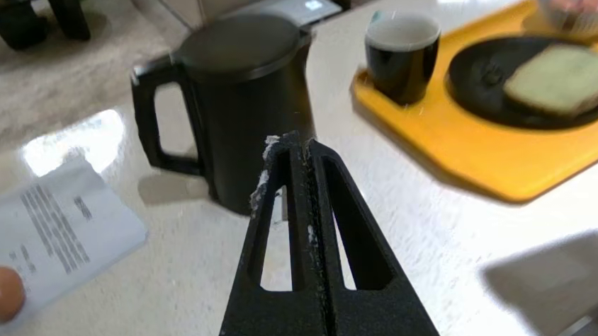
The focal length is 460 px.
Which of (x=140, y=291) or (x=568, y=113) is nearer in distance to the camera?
(x=140, y=291)

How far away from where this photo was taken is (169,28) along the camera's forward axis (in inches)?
107.62

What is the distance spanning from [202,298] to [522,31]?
622mm

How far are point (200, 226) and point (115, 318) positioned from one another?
13.2cm

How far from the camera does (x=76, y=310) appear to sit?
0.449 metres

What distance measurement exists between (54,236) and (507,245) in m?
0.492

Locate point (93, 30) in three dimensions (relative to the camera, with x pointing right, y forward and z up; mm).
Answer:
(-1305, 2815, 879)

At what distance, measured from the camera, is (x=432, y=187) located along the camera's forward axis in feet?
1.740

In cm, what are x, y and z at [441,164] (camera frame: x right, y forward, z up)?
(15.7, 52.4, 0.4)

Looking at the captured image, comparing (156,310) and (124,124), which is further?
(124,124)

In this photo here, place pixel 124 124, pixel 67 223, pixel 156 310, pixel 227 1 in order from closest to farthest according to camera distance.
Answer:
1. pixel 156 310
2. pixel 67 223
3. pixel 124 124
4. pixel 227 1

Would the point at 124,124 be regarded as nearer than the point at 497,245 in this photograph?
No

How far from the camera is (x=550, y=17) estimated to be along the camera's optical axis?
0.675 metres

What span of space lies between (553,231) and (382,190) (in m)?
0.171

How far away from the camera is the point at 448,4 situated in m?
0.816

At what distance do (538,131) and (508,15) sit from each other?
0.885ft

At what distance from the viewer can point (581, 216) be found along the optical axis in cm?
48.8

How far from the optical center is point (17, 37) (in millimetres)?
2623

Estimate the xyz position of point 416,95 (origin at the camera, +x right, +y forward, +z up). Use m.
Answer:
(0.155, 0.623, 0.096)

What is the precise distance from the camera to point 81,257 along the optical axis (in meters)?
0.491

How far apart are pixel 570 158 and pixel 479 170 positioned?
10.3 centimetres

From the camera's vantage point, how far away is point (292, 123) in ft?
1.510

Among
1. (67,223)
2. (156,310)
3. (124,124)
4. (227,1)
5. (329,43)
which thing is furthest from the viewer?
(227,1)
